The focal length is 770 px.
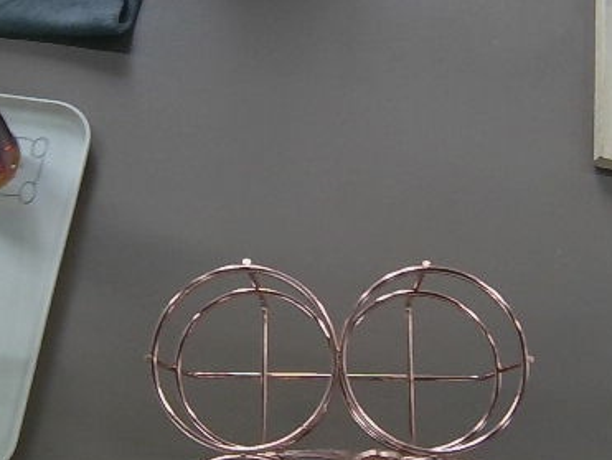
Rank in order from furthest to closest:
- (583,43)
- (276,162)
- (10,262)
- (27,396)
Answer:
(583,43) → (276,162) → (10,262) → (27,396)

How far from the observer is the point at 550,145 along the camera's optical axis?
0.64 metres

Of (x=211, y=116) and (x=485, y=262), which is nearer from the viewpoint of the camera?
(x=485, y=262)

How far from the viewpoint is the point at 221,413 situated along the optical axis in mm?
541

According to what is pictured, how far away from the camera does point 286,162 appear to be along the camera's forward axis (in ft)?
2.05

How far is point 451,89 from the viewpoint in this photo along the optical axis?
0.66 metres

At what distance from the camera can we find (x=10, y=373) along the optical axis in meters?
0.54

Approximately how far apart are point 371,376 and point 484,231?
0.15 m

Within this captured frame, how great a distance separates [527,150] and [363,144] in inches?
5.38

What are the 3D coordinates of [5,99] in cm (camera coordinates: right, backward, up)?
(-24.4, -63.4, 10.6)

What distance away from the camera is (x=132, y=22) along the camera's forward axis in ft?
2.21

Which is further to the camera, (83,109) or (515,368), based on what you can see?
(83,109)

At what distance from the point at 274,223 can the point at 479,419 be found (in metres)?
0.21

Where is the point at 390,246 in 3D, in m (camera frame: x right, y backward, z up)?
(0.066, -0.600, -0.013)

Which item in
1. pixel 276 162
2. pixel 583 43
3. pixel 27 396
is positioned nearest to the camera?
pixel 27 396

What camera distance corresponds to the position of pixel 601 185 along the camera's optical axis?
2.067 ft

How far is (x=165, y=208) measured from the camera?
1.983 feet

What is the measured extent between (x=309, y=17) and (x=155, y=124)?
0.556ft

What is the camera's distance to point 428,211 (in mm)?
613

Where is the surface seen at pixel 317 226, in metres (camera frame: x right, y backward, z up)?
(0.009, -0.604, 0.002)

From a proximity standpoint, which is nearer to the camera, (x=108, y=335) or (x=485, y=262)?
(x=108, y=335)

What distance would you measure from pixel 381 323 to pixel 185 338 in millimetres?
146

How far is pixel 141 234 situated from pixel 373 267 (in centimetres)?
18.1
